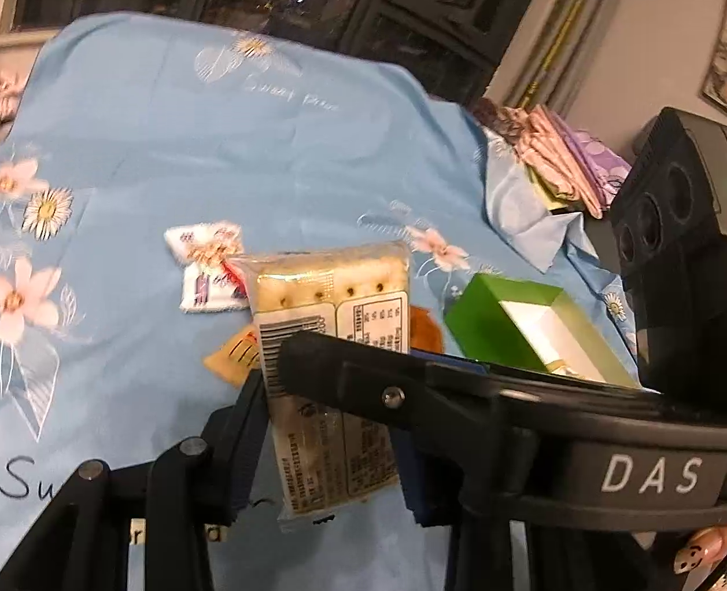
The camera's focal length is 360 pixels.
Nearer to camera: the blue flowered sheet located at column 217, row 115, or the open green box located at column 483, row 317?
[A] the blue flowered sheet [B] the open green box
B
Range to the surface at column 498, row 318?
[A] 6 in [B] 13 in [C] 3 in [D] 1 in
B
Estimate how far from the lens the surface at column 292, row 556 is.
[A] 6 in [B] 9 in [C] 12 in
A
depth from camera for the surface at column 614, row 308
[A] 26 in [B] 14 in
A
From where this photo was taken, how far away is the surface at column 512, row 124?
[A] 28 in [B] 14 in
A
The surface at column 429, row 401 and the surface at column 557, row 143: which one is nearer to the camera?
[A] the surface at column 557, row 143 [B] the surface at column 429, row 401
B
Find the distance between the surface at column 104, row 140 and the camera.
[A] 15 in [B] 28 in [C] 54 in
A
